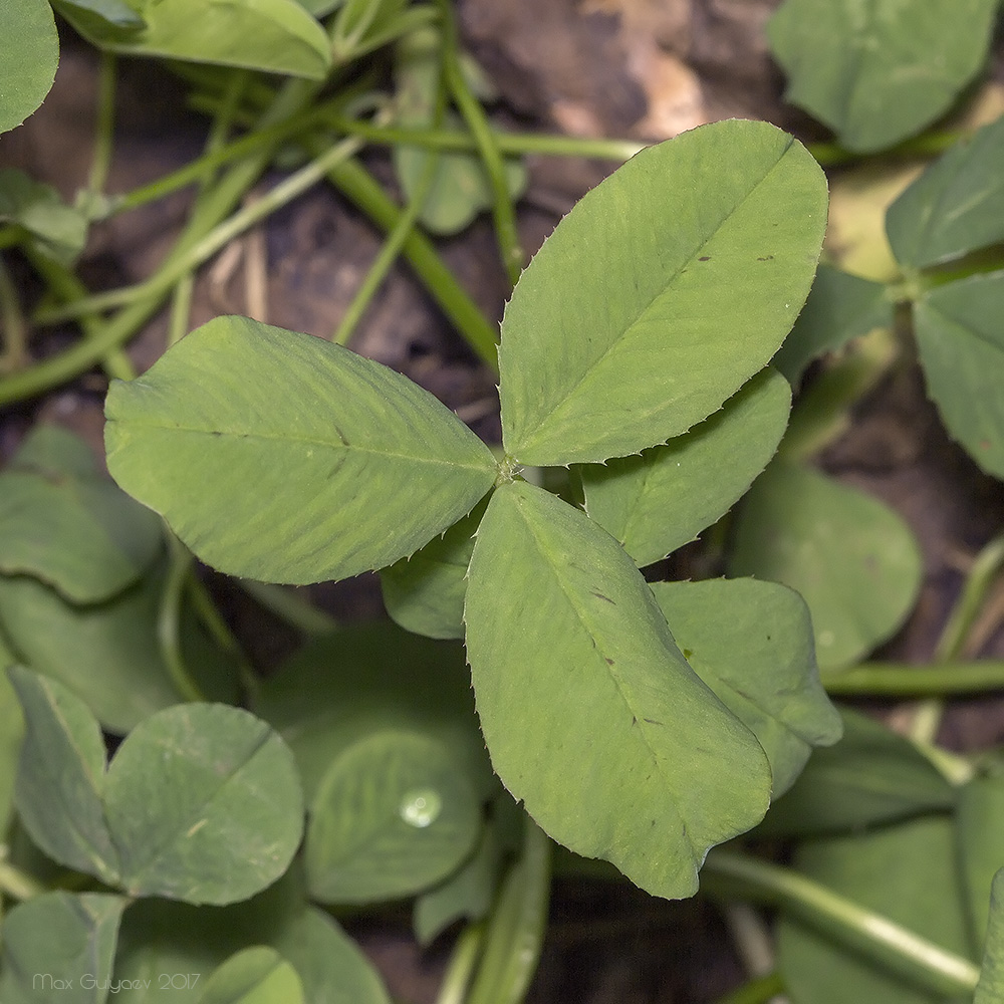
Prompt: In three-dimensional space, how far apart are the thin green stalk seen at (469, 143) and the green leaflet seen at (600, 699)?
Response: approximately 5.8 cm

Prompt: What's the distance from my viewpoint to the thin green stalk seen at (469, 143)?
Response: approximately 13.0 cm

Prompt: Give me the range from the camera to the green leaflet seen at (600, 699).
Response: approximately 8.7 cm

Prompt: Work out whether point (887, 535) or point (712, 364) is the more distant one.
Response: point (887, 535)

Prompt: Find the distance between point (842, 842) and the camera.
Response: approximately 12.9 cm

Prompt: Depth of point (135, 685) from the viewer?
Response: approximately 12.4 cm

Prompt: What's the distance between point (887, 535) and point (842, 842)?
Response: approximately 2.4 cm

